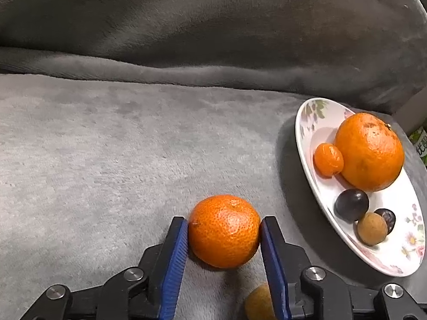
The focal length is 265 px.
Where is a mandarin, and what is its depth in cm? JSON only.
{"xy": [224, 230], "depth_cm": 11.2}
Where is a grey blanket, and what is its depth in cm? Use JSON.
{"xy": [36, 171], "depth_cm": 10.8}
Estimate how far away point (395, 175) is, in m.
0.198
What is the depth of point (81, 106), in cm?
14.4
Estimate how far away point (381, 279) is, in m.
0.176
